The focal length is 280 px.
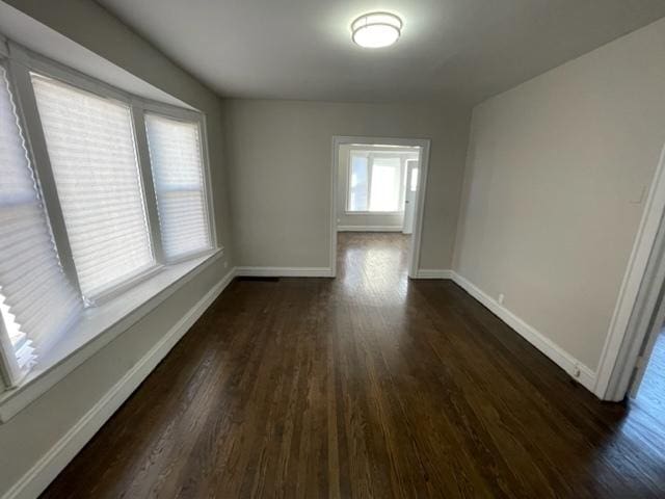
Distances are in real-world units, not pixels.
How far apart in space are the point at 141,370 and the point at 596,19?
145 inches

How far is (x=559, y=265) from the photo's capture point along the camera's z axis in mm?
2291

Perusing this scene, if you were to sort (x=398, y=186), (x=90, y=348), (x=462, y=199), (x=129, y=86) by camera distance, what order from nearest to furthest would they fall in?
(x=90, y=348)
(x=129, y=86)
(x=462, y=199)
(x=398, y=186)

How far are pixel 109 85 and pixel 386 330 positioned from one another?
9.98 ft

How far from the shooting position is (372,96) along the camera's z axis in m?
3.28

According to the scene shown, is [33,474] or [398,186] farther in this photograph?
[398,186]

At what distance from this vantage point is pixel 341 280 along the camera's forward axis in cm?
415

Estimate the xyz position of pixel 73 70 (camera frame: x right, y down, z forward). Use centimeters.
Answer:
(-159, -110, 169)

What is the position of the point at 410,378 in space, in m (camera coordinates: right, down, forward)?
(0.60, 0.98, 2.09)

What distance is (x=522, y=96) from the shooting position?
107 inches

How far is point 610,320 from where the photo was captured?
1.88m

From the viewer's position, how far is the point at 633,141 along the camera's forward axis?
1.75 meters

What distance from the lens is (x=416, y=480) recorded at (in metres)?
1.38

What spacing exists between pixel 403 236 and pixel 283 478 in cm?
652

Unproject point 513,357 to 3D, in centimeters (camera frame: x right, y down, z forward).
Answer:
(157, 93, 238)

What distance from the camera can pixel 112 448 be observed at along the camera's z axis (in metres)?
1.51

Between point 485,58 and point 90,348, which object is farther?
point 485,58

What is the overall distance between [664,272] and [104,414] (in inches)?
137

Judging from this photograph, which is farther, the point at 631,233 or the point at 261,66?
the point at 261,66

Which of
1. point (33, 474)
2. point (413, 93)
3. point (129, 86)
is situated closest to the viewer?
point (33, 474)

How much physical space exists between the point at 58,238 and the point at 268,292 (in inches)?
89.0

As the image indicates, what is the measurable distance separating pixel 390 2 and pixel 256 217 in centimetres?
300

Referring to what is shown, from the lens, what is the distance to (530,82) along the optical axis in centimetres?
258
